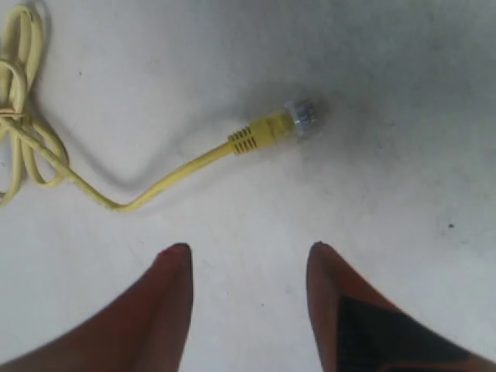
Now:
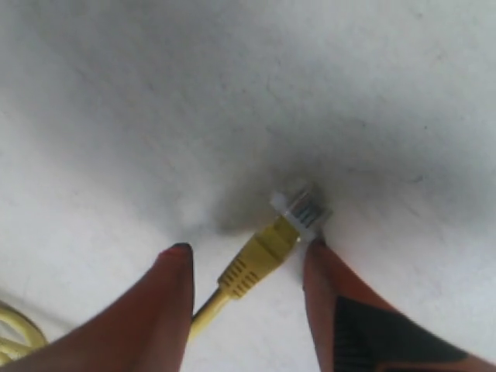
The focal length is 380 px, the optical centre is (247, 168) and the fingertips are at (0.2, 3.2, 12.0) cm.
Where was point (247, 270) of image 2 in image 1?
[250, 135]
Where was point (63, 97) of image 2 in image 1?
out of view
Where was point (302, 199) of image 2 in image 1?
[305, 107]
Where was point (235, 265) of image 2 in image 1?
[244, 130]
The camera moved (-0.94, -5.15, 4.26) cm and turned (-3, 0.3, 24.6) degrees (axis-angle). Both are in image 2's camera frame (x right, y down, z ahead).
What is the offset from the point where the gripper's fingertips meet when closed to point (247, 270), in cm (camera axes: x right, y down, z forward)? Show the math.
In image 1: (250, 135)
Lens distortion: small
With the camera's turn undone = (250, 135) rotated by (3, -0.3, -24.6) degrees = (230, 118)
Shift in y = 118 - 270 = -152 px
Pixels from centre = 118 - 168 = -50 px
Depth = (focal length * move down - pixels from centre * move ahead) / shift = (380 * (-5.15) - (-50) * 4.26) / (-152) = (-1957 - (-213)) / (-152) = -1744 / (-152) = 11.5 cm
Right of the camera = (x - centre x) * depth / focal length = (247 - 247) * 11.5 / 380 = 0.0 cm
Down from the camera = (y - centre y) * depth / focal length = (270 - 168) * 11.5 / 380 = 3.1 cm
Offset = (right, down, depth) - fingertips = (0.0, 3.1, 11.5) - (0.2, 3.2, 12.0) = (-0.2, -0.1, -0.5) cm
Is that point where the fingertips would close? yes
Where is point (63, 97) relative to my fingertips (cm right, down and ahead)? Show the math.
In image 1: out of view, so can't triangulate
Depth by eye ~ 13.8 cm
Right of the camera = (x - centre x) * depth / focal length = (63 - 247) * 13.8 / 380 = -6.7 cm
Down from the camera = (y - centre y) * depth / focal length = (97 - 168) * 13.8 / 380 = -2.6 cm
Offset = (right, down, depth) - fingertips = (-6.7, -2.6, 13.8) - (0.2, 3.2, 12.0) = (-6.9, -5.8, 1.8) cm
Is that point where the fingertips would close? no
